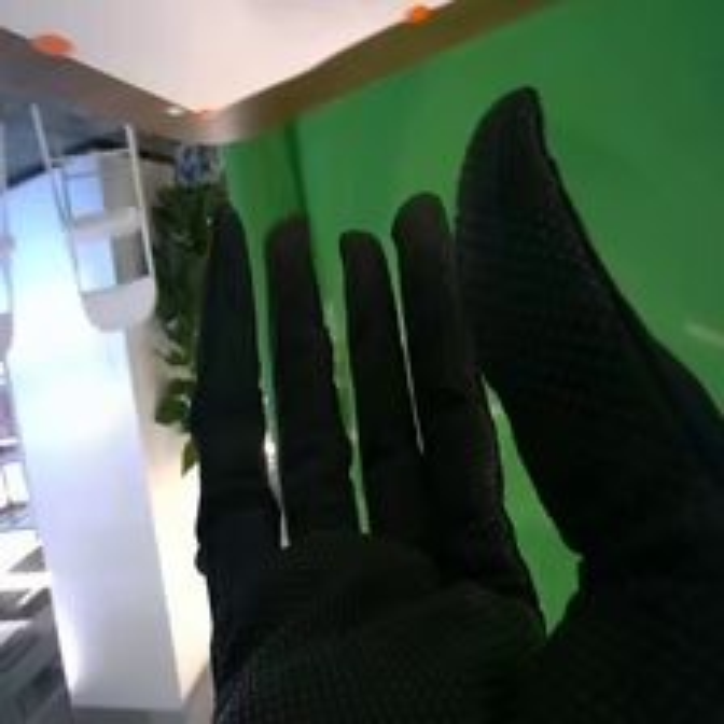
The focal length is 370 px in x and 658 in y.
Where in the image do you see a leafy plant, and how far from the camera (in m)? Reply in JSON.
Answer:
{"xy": [176, 276], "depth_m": 2.648}

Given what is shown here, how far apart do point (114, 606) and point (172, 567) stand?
1.514 ft

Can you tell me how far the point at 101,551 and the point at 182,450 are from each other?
66.0cm

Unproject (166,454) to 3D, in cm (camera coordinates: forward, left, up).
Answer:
(264.7, 145.1, -38.9)

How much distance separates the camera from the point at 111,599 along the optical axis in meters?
2.64

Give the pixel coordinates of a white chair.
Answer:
(117, 305)

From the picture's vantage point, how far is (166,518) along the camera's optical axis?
2609 mm

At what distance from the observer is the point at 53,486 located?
2.64 metres

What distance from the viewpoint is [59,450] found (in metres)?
2.60

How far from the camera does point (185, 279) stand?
8.685 ft

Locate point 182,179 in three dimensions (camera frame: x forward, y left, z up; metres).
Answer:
(2.599, 1.309, 0.725)

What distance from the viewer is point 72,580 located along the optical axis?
8.818 ft

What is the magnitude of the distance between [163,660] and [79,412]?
1160mm

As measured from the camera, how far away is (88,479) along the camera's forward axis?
2.57 meters

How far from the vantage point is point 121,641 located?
2.66 meters

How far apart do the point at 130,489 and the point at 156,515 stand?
0.655ft
